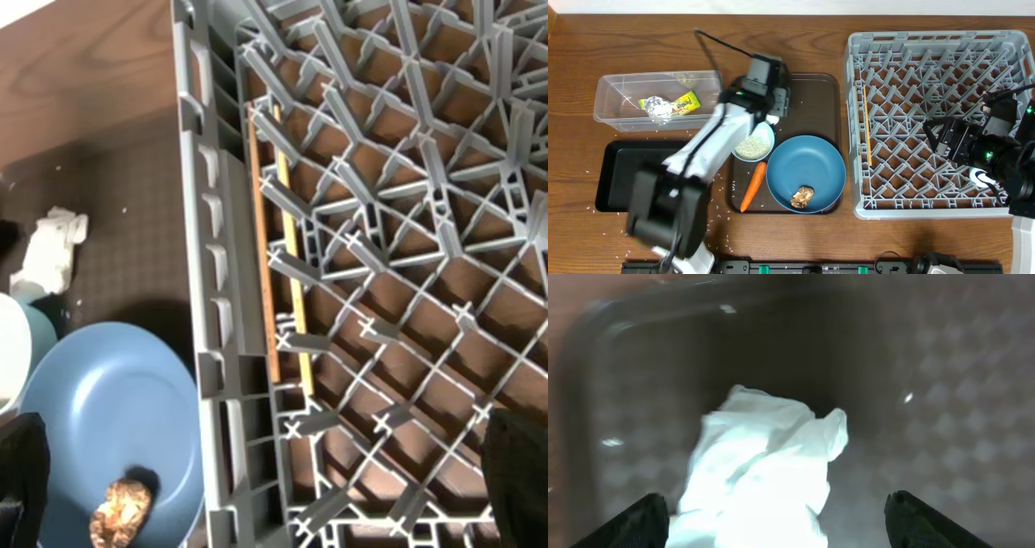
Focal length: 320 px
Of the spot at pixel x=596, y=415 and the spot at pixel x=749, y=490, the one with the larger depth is the spot at pixel x=596, y=415.
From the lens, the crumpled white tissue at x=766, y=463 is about 6.2in away.
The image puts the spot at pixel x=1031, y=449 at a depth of 7.3in.
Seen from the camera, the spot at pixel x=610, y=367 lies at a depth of 7.2in.
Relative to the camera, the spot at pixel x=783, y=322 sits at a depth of 7.4in.
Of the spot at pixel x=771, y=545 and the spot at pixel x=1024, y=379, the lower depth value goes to the spot at pixel x=771, y=545.
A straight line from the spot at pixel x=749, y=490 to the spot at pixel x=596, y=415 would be 4.1in long.
